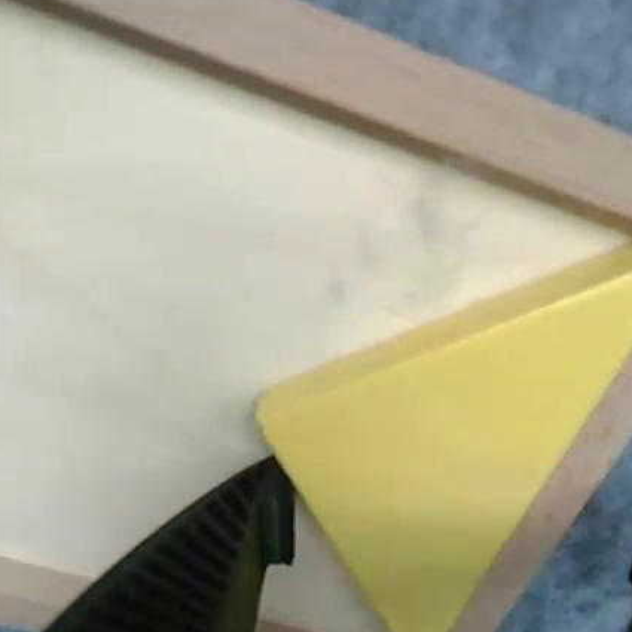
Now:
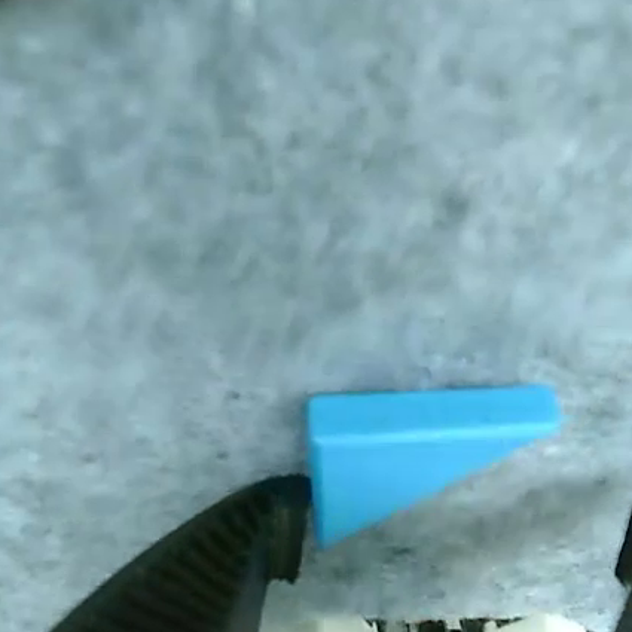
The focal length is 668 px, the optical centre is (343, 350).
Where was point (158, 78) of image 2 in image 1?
out of view
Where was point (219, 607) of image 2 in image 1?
on the gripper
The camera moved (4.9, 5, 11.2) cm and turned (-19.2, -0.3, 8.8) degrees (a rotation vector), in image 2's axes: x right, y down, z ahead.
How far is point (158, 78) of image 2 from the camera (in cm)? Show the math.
Same point in image 1: out of view, so can't triangulate
Depth by eye ≈ 6.1 cm
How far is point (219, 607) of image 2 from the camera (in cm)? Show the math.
Same point in image 1: it moves with the camera, so can't triangulate
Depth by eye ≈ 8.7 cm
